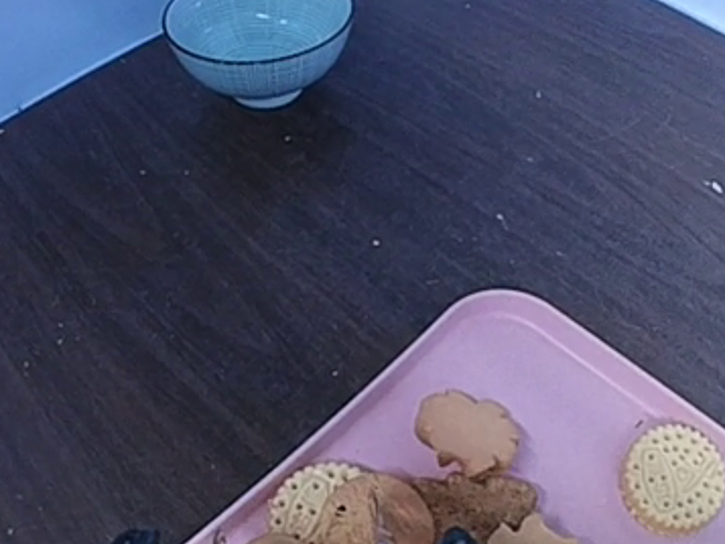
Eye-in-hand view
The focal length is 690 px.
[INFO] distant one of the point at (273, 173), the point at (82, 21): point at (82, 21)
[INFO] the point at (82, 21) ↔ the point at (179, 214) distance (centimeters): 22
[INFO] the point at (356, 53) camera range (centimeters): 44
